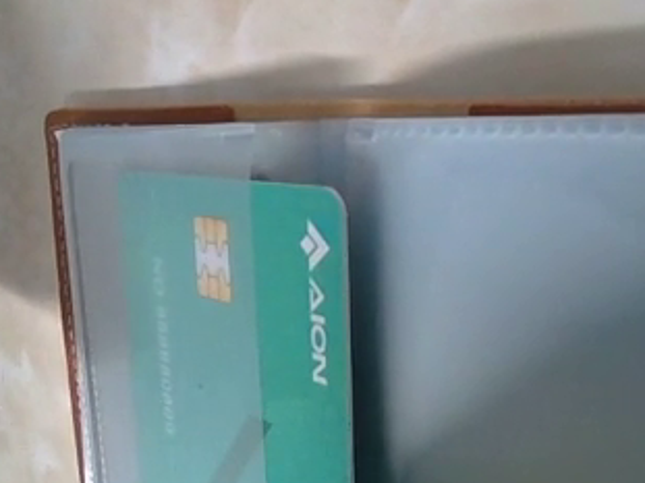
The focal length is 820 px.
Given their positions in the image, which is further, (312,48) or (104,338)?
(104,338)

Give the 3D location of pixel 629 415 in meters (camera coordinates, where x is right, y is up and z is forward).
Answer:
(0.030, -0.017, 0.077)

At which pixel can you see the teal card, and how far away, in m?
(231, 374), 0.115 m

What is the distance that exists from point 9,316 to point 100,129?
0.078 m

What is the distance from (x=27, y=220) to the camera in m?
0.181

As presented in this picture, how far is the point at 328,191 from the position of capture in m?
0.095

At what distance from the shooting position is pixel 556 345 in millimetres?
82

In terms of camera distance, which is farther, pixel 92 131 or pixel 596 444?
pixel 92 131

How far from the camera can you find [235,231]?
11.0 centimetres

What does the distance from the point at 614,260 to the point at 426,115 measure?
0.101 feet

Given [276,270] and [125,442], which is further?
[125,442]

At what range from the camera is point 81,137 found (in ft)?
0.465

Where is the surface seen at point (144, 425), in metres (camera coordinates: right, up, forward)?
(-0.030, -0.031, 0.137)

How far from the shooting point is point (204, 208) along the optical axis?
0.115 m

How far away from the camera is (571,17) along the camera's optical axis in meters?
0.082

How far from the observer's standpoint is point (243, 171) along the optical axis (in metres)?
0.110

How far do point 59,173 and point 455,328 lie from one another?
9.0 cm
